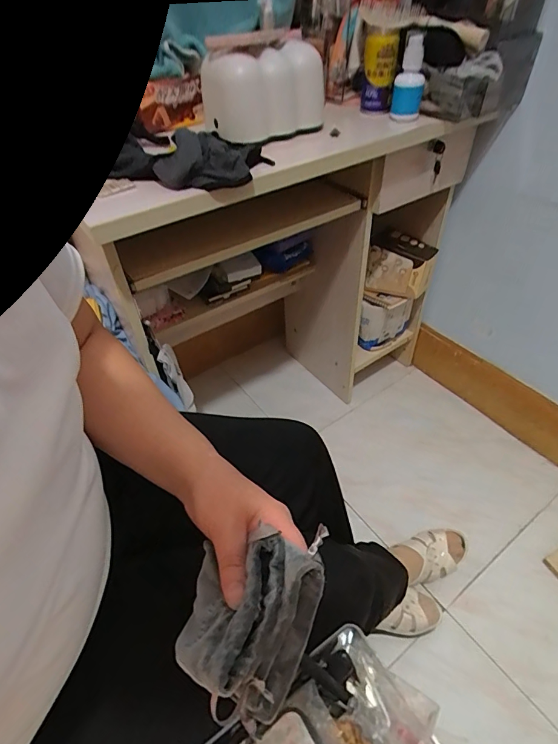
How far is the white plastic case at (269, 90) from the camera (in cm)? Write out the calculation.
Opposite edges: (201, 90), (324, 90)
Physical span: about 19.9 cm
Span in the image = 324 - 201 = 123 px
Focal length: about 410 px
Distance = focal length * physical span / span in the image = 410 * 19.9 / 123 = 66.3 cm
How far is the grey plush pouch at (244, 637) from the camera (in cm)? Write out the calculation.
Opposite edges: (275, 531), (218, 724)
Physical span: about 13.3 cm
Span in the image = sqrt((275 - 218)^2 + (724 - 531)^2) = 201 px
Distance = focal length * physical span / span in the image = 410 * 13.3 / 201 = 27.1 cm
